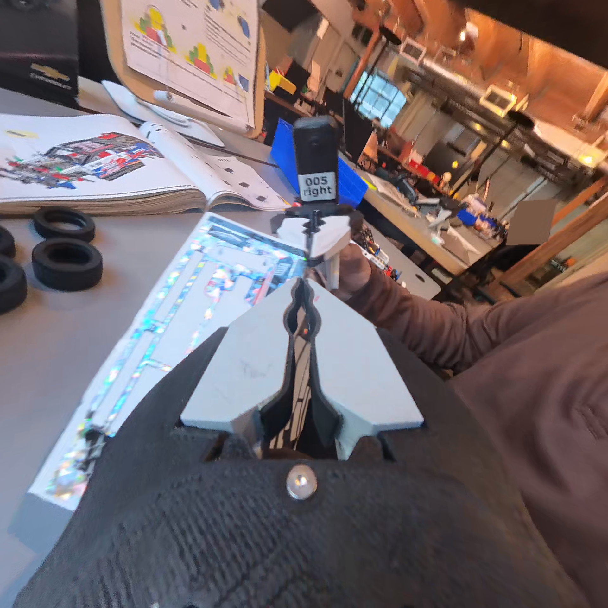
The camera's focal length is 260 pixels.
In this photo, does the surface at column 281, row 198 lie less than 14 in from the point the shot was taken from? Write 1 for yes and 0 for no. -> 0
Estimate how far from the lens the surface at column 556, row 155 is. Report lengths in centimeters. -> about 491.9 cm
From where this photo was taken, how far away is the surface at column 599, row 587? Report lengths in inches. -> about 6.0 in
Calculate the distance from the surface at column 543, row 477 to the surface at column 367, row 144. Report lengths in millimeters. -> about 1396 mm
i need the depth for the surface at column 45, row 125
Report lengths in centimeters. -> about 32.6 cm
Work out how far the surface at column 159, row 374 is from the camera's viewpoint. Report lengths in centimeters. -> about 12.2 cm
